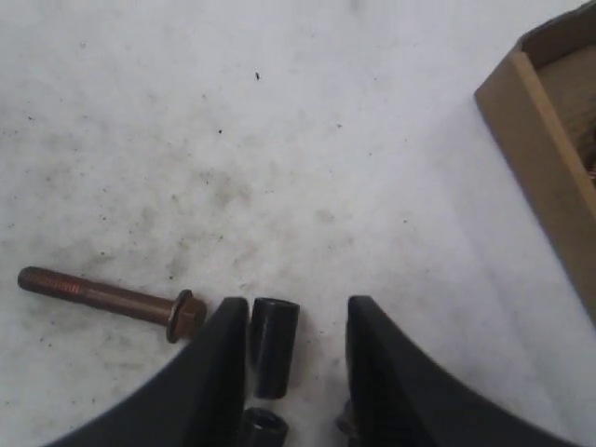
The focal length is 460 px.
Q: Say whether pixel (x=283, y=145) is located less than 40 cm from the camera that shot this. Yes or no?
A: yes
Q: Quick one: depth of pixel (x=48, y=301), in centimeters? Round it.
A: It's roughly 19 cm from the lens.
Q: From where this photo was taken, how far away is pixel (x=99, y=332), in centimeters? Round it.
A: Depth: 18 cm.
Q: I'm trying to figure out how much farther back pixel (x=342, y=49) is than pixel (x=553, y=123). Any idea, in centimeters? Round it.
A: Just about 5 cm.
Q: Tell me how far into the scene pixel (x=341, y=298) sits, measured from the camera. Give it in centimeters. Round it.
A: 19 cm.
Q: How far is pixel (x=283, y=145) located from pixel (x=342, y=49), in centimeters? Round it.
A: About 5 cm, straight-line.
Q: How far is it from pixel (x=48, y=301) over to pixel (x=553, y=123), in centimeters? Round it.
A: It comes to 20 cm.
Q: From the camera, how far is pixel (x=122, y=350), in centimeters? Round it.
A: It's roughly 18 cm from the lens.
